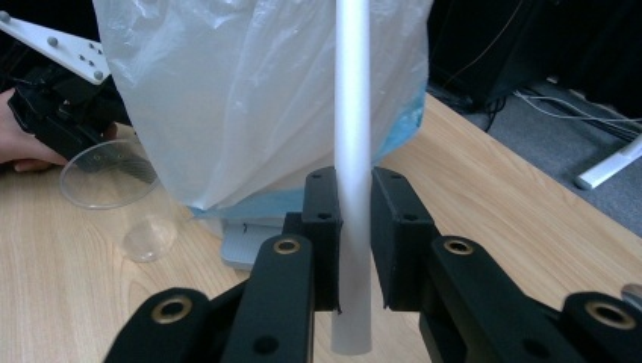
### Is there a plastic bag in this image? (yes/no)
Yes

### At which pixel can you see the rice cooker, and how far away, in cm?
I don't see the rice cooker anywhere in the frame.

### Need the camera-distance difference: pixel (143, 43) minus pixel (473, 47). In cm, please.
-122.7 centimetres

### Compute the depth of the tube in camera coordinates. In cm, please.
10.0 centimetres

